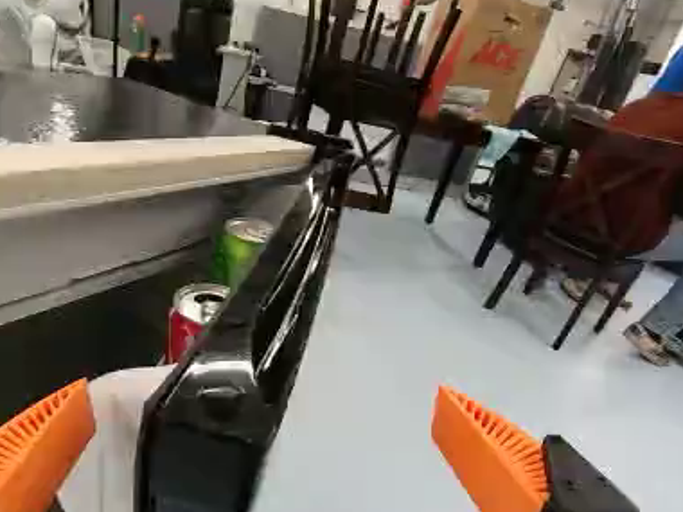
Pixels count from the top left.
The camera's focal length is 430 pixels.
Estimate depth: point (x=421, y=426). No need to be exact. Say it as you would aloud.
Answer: Four feet.
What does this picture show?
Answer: A gripper with orange ribbed fingers is near a glossy black edge with drink cans behind it, in a cluttered room with dark wooden chairs, a table and a seated person.
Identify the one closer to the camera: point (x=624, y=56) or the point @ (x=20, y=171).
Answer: The point @ (x=20, y=171).
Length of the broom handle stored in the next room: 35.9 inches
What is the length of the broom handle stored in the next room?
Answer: The broom handle is 35.9 inches long.
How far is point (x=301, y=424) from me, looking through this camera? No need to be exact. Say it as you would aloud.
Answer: Four feet.
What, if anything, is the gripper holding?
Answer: The gripper isn't holding anything between its open fingers.
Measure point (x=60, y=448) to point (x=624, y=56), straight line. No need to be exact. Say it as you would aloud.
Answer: Sixteen feet.
